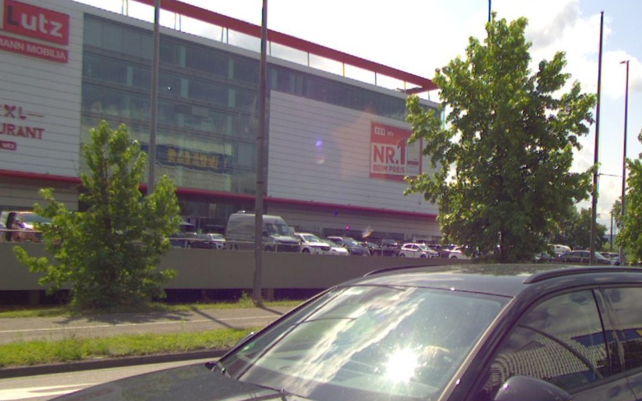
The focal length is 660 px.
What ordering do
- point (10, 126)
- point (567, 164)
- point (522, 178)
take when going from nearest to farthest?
point (567, 164) < point (522, 178) < point (10, 126)

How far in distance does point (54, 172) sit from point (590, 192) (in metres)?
59.6

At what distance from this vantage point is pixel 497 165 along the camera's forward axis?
79.1ft

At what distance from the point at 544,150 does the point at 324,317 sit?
911 inches

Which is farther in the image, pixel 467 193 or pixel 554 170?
pixel 467 193

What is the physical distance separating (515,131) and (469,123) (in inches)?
77.1

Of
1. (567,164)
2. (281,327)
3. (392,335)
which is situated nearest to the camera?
(281,327)

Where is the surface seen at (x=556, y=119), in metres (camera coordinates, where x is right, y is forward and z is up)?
(8.84, 24.69, 2.89)

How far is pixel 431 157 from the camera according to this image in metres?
25.0

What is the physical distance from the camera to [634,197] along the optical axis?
37.2 m

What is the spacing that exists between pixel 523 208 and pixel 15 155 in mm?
59527

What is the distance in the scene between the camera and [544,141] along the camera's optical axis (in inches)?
972

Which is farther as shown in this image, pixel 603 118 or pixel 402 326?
pixel 603 118

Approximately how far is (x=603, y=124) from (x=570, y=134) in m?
3.69

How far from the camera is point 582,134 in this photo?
982 inches

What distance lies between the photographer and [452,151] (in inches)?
991

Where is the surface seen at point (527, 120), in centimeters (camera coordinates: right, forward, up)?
(770, 2465, 284)

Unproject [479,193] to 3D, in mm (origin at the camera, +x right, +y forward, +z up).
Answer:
(6178, 25519, 258)

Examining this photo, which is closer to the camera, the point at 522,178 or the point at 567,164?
the point at 567,164

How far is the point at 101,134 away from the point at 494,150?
44.7 feet

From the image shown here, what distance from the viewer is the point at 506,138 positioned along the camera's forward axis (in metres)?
23.4

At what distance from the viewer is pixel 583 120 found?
24.2m

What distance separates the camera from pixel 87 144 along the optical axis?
1603 centimetres
